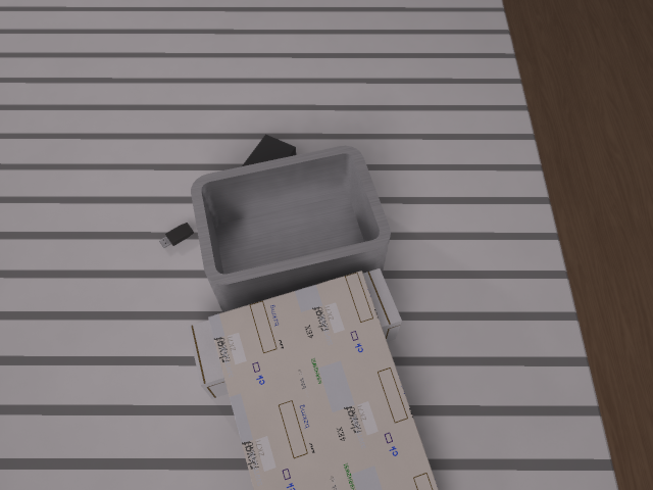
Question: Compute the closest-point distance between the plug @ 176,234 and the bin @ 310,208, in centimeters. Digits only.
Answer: 1.0

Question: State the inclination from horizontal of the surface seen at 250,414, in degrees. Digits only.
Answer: 13

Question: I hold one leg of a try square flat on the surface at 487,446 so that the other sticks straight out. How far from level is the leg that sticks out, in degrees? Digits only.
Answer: 90

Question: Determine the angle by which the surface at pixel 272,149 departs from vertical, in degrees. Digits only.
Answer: 90

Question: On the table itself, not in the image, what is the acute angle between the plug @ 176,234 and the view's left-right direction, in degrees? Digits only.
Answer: 36

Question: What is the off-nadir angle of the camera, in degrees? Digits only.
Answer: 29

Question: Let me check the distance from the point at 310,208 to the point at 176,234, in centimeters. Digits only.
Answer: 11.0

